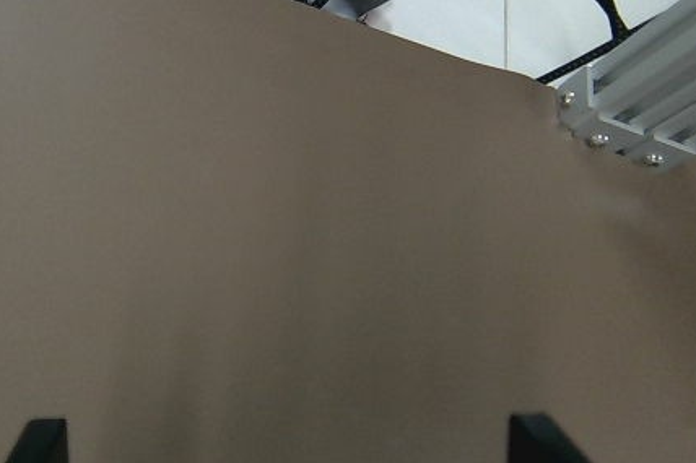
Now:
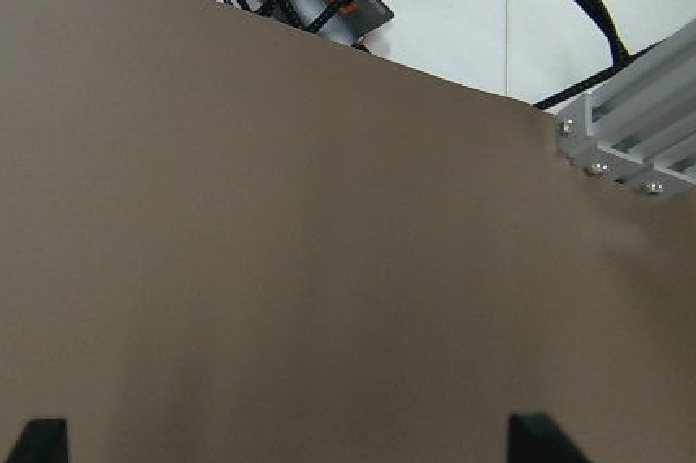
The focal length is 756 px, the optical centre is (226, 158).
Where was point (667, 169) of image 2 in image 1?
[667, 140]
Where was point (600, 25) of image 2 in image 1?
[599, 0]
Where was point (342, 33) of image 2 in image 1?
[345, 10]
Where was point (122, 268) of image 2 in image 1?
[134, 236]
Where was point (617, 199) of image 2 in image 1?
[618, 171]
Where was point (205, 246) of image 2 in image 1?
[215, 214]
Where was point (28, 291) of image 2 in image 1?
[42, 258]
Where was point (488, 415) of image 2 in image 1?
[494, 379]
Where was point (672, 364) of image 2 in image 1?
[673, 331]
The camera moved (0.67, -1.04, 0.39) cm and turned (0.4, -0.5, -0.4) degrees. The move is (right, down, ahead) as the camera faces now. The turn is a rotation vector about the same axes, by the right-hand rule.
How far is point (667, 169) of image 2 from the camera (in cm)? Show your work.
Same point in image 1: (667, 140)
Lens distortion: small
With the camera's turn undone = (667, 140) rotated by (-0.4, 0.5, 0.4) degrees = (676, 148)
Parallax in y = 148 - 169 = -21 px
Pixels from centre = 148 - 158 = -10 px
Depth = (focal length * move down - pixels from centre * move ahead) / parallax = (756 * (-1.04) - (-10) * 0.39) / (-21) = (-786.24 - (-3.9)) / (-21) = -782.34 / (-21) = 37.3 cm
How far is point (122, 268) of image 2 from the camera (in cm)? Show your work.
Same point in image 1: (134, 236)
Lens distortion: small
With the camera's turn undone = (134, 236) rotated by (-0.4, 0.5, 0.4) degrees = (140, 241)
Parallax in y = 241 - 268 = -27 px
Pixels from centre = 241 - 158 = 83 px
Depth = (focal length * move down - pixels from centre * move ahead) / parallax = (756 * (-1.04) - 83 * 0.39) / (-27) = (-786.24 - 32.37) / (-27) = -818.61 / (-27) = 30.3 cm
